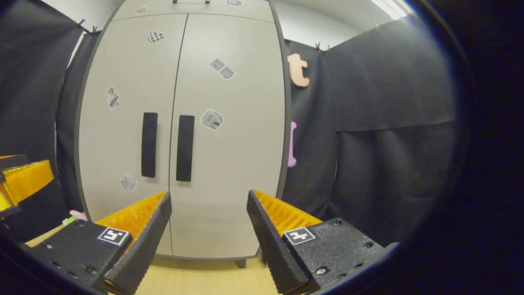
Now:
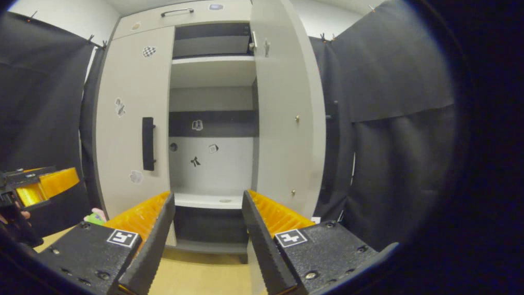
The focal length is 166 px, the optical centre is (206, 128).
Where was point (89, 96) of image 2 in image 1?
[70, 85]
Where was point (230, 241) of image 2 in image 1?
hidden
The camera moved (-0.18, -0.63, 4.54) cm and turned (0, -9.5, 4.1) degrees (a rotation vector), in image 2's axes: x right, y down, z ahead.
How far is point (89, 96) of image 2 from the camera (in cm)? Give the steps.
In image 1: (70, 85)
Lens distortion: too large to triangulate
Depth ≈ 88.6 cm
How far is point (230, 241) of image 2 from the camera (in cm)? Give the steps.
In image 1: hidden, so can't triangulate
Depth ≈ 39.9 cm
